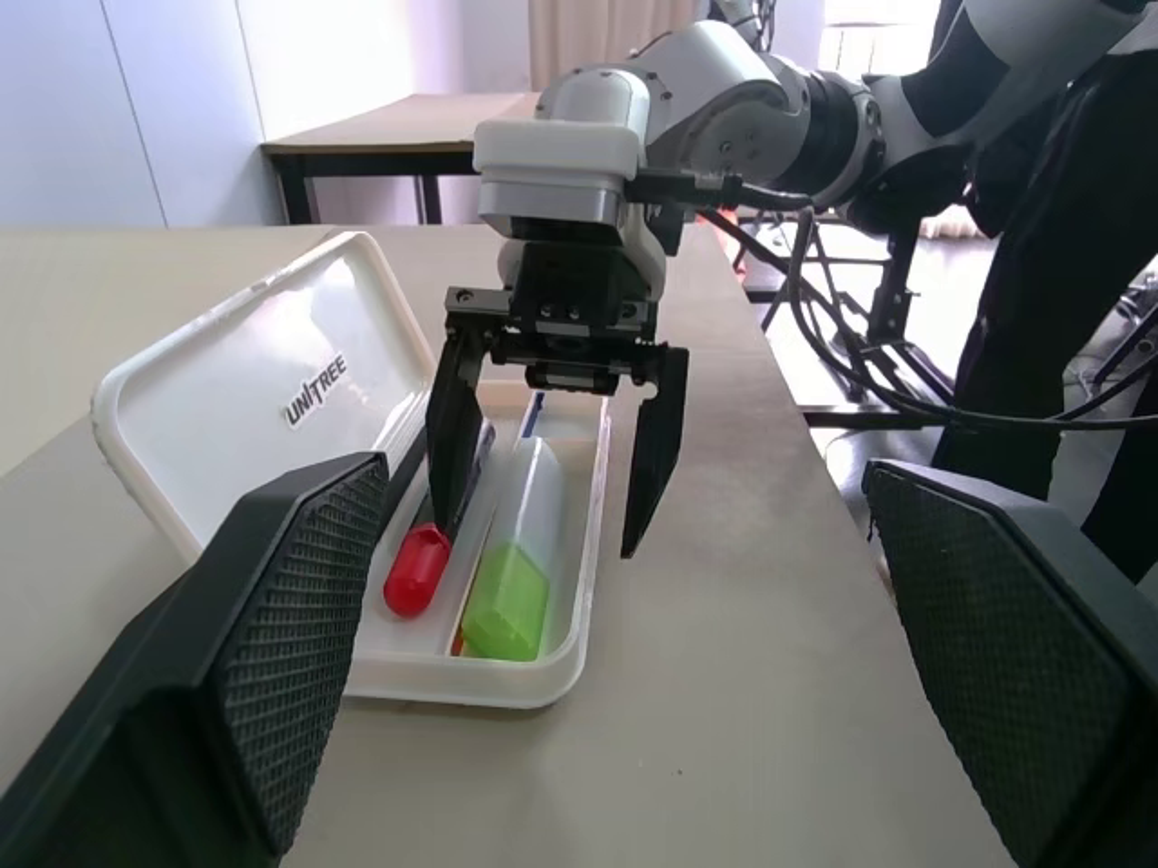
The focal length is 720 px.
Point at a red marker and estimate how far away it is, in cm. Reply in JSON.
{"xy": [424, 556], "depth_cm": 24.5}
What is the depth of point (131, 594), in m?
0.251
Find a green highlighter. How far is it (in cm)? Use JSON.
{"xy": [503, 615], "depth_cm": 21.2}
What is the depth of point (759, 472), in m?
0.315
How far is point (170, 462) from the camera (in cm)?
19.9
